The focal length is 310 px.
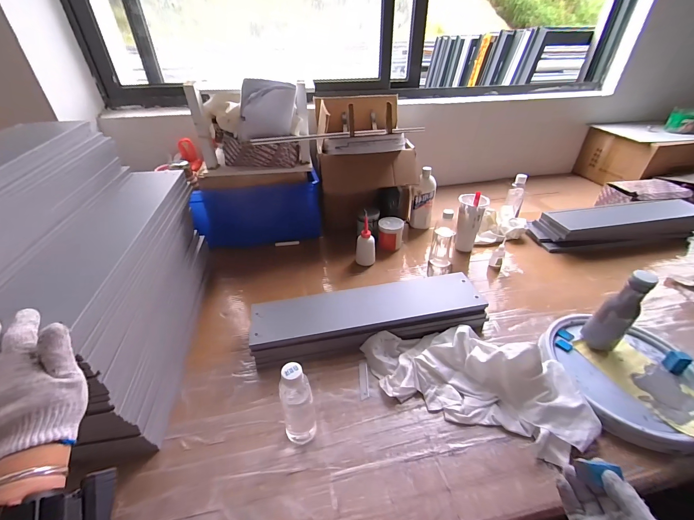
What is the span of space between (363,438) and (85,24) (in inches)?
60.09

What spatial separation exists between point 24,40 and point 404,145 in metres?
1.16

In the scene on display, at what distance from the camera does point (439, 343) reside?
2.327 ft

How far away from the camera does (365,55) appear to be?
1278mm

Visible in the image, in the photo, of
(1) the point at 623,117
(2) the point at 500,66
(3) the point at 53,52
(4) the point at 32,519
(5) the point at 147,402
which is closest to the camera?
(4) the point at 32,519

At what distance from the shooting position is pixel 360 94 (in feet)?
4.42

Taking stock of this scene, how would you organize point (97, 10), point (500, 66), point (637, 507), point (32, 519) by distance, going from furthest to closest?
1. point (500, 66)
2. point (97, 10)
3. point (637, 507)
4. point (32, 519)

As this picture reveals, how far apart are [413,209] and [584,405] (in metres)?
0.80

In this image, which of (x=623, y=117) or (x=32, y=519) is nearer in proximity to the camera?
(x=32, y=519)

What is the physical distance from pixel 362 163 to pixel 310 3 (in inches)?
25.11

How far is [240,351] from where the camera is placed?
29.45 inches

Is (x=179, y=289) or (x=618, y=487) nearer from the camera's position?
(x=618, y=487)

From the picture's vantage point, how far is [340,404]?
624mm

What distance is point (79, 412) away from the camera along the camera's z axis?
1.084 feet

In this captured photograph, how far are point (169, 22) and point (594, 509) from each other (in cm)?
168.9

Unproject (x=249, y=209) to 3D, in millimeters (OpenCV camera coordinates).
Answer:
(-337, -173, 1063)

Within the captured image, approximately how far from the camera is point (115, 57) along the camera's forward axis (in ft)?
4.58

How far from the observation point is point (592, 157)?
1.74m

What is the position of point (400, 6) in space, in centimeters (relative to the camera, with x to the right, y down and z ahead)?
(22.0, -105.0, 127.6)

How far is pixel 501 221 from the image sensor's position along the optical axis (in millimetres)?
1236

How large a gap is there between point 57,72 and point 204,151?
1.678 feet

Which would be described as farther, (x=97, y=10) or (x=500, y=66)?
(x=500, y=66)

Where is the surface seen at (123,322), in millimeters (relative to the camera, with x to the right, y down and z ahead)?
(-340, 95, 468)
